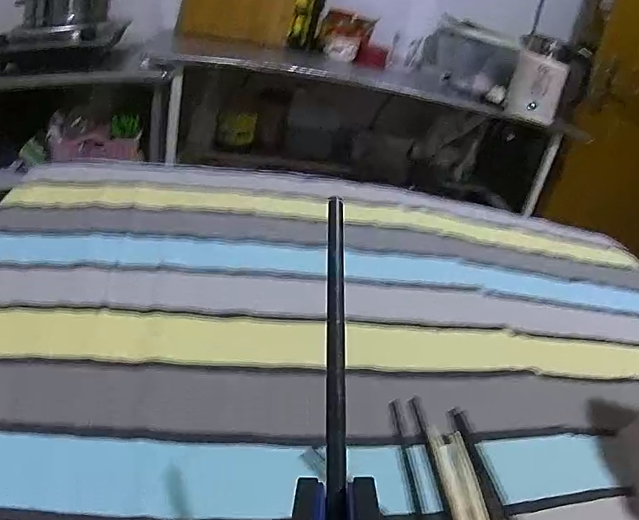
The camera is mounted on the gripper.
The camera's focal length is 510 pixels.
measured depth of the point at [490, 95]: 1319 mm
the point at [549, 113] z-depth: 1244 mm
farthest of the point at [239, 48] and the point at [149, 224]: the point at [239, 48]
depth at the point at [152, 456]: 226 mm
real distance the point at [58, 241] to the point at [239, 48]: 1042 mm
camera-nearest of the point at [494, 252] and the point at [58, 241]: the point at [58, 241]
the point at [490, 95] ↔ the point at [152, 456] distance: 1349 mm
